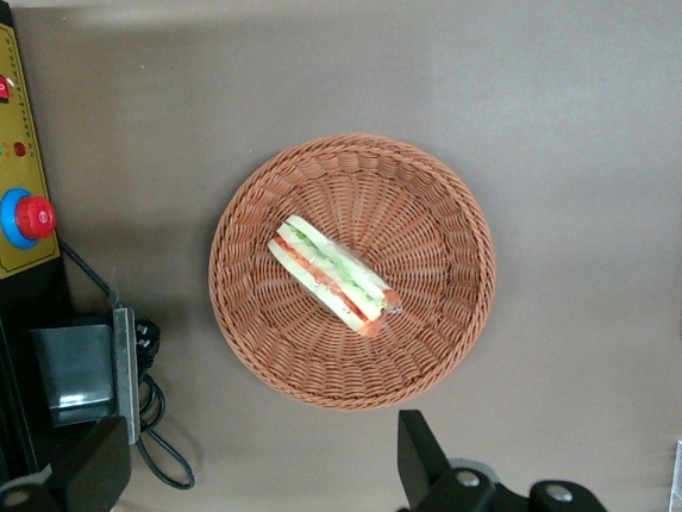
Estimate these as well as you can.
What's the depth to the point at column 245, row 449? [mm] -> 574 mm.
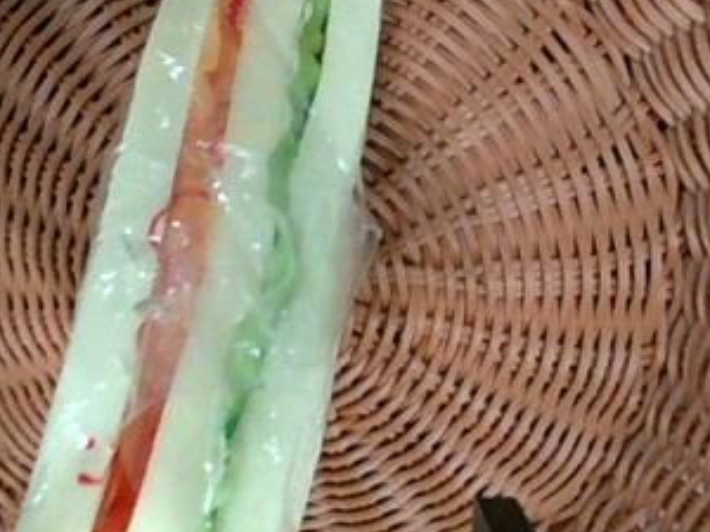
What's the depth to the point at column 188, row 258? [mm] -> 183 mm.
